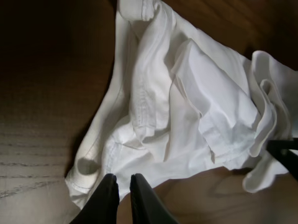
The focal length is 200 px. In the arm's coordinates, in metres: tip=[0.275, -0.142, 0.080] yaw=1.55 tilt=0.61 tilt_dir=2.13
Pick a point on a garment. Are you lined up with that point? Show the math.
Garment: pixel (185, 99)
Spot straight below the gripper: (69, 138)
Offset right in the picture ≈ 0.101 m
Offset up in the picture ≈ 0.033 m
Picture right, in the arm's axes = (cos(yaw), sin(yaw)) = (cos(1.55), sin(1.55)) = (0.021, 1.000)
Picture up, in the arm's axes = (-sin(yaw), cos(yaw)) = (-1.000, 0.021)
Move = offset right * picture right + offset up * picture up = 0.101 * (0.021, 1.000) + 0.033 * (-1.000, 0.021) = (-0.031, 0.102) m
Target = tip + move = (0.275, -0.142) + (-0.031, 0.102) = (0.244, -0.040) m
Length of the move = sqrt((-0.031)^2 + 0.102^2) = 0.107 m
Lined up (within 0.02 m)? 0.107 >= 0.02, so no
